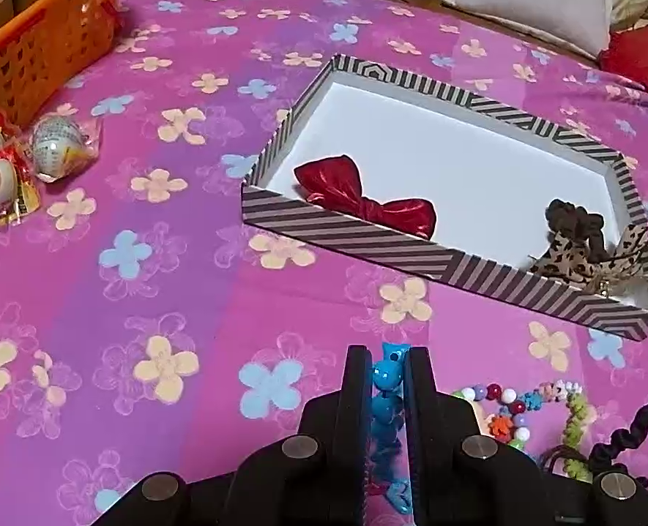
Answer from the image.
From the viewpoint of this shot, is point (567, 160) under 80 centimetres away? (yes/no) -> Yes.
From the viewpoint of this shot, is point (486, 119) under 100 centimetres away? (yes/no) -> Yes.
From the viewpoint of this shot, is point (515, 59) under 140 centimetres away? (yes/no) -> Yes.
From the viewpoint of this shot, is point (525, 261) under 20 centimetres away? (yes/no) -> No.
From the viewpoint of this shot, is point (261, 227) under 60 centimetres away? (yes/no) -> Yes.
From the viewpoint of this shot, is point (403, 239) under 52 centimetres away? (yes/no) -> Yes.
